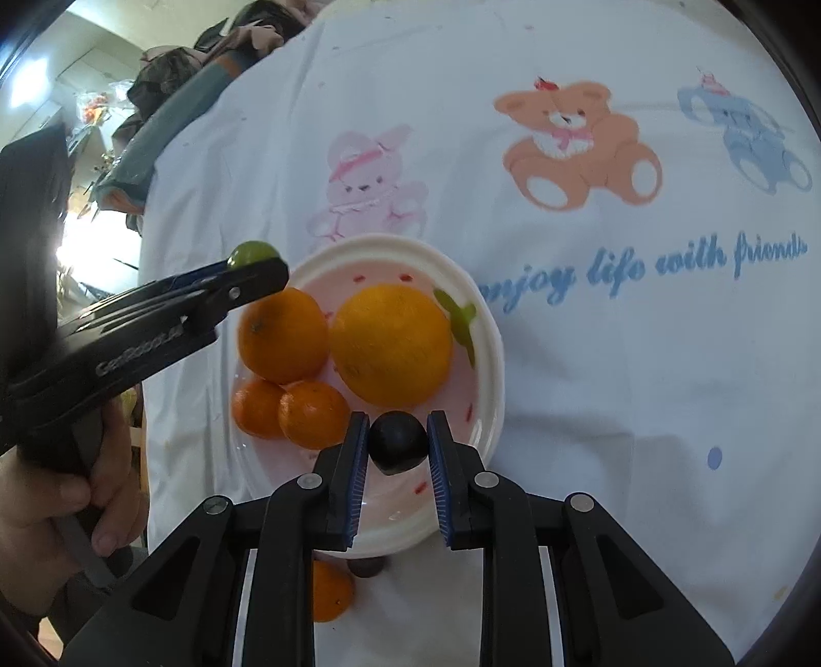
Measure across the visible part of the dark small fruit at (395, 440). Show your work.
Actual size ≈ 2.3 cm
Edges: (382, 414), (410, 469)
Size in the image = sqrt((410 - 382)^2 + (469 - 414)^2) = 62 px
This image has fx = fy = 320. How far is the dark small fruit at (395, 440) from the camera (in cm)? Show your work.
Depth = focal length * actual size / size in the image = 320 * 2.3 / 62 = 11.9 cm
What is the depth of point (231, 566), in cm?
5.0
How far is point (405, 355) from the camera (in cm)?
13.5
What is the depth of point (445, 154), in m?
0.199
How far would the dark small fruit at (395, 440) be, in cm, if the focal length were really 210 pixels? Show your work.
Depth = focal length * actual size / size in the image = 210 * 2.3 / 62 = 7.8 cm
